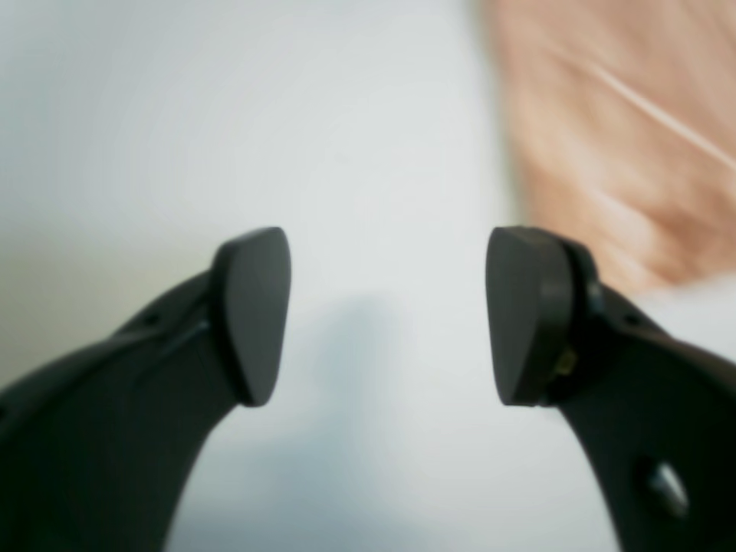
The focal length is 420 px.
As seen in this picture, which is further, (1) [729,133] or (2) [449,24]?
(2) [449,24]

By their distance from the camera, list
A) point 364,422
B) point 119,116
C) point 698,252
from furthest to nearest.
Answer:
1. point 119,116
2. point 364,422
3. point 698,252

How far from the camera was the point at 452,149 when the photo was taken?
0.584 feet

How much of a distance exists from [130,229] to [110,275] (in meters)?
0.027

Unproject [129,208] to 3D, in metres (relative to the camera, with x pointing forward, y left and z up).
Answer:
(0.232, 0.126, 0.036)

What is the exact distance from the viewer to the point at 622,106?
0.157m

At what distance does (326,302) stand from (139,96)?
16.2cm

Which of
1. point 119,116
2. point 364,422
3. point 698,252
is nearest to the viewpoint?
point 698,252

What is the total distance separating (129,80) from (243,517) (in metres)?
0.236

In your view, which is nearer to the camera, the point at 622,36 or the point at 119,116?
the point at 622,36

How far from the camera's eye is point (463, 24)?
183mm

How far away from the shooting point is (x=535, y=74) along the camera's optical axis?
0.555 feet

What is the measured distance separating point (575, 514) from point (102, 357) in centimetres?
16.1

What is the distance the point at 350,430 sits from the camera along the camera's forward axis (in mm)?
178

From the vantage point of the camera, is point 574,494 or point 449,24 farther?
point 449,24

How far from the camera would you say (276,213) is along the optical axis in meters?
0.203

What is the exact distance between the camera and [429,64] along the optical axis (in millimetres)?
186

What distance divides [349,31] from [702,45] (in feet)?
0.491

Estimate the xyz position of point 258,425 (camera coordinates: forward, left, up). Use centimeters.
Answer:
(19.4, 4.9, -6.9)

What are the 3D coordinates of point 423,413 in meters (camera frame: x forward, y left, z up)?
(0.169, -0.023, -0.056)

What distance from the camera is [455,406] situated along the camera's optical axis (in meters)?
0.165

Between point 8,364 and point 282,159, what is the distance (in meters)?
0.196

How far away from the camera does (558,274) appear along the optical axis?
0.250 ft
